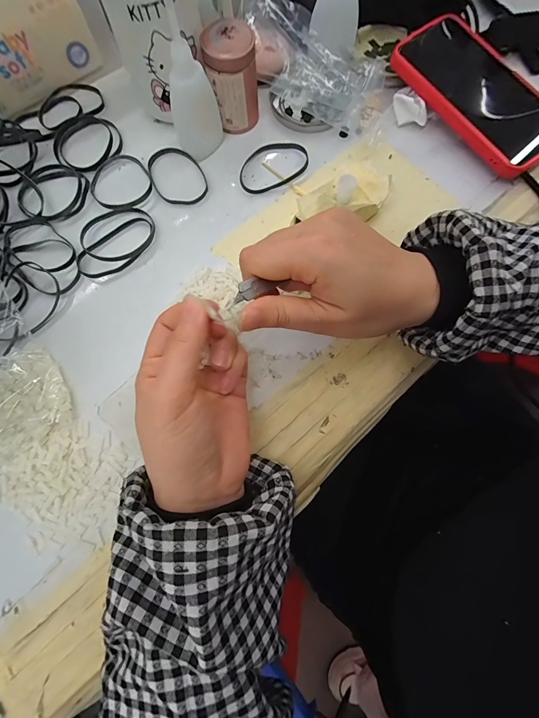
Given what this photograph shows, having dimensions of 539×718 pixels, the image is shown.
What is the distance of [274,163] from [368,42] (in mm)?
188

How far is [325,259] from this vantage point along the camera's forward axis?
166 millimetres

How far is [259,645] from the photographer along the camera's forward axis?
0.170 meters

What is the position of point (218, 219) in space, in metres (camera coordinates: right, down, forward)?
(-0.047, -0.129, 0.283)

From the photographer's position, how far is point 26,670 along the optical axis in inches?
7.95

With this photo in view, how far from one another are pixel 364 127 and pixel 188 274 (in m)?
0.222

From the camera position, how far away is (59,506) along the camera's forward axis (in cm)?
22.4

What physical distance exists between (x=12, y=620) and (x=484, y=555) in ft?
1.493

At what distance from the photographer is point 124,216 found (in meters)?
0.279

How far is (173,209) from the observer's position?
0.285 metres

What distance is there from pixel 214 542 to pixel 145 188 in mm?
299

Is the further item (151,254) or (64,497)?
(151,254)

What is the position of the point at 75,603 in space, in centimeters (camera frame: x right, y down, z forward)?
(-13.2, 16.7, 21.0)

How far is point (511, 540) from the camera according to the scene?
355 millimetres

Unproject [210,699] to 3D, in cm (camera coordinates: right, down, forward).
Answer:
(-3.0, 17.7, 15.9)

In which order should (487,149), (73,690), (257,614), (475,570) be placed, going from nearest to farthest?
(257,614) → (73,690) → (487,149) → (475,570)

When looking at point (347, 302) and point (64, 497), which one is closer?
point (347, 302)

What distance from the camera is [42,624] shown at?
20.7 centimetres

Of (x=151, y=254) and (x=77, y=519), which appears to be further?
(x=151, y=254)

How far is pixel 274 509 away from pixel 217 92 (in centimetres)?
33.8

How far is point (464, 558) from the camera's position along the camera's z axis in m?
0.364

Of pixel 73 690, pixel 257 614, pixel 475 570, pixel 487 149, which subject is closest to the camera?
pixel 257 614

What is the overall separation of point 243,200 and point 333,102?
0.125 metres
